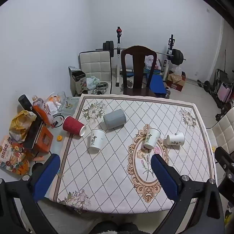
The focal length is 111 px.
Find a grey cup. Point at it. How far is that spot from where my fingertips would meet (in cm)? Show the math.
Where the fingertips would meet: pixel (104, 150), depth ≈ 13.1 cm
Grey cup: pixel (114, 119), depth ≈ 55.4 cm
Forward = object depth − fingertip depth = 55.4 − 13.1 = 42.3 cm
Right of the fingertips ≈ 5.2 cm
Down from the fingertips ≈ -5.0 cm
Distance = √(forward² + right² + down²) = √(42.3² + 5.2² + (-5.0)²) = 42.9 cm
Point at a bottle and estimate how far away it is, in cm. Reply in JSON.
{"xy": [39, 108], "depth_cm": 52.6}
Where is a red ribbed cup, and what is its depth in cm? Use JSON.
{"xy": [74, 125], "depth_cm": 55.3}
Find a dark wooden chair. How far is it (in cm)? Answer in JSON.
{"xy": [137, 70], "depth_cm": 115.3}
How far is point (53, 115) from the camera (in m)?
0.697
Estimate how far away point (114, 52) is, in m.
1.879
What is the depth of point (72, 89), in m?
1.210
